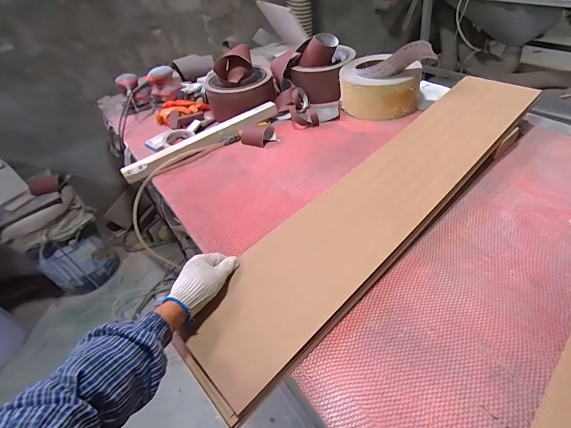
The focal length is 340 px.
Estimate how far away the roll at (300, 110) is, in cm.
109.3
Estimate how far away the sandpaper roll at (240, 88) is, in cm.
117.2
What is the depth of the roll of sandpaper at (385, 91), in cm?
107.1
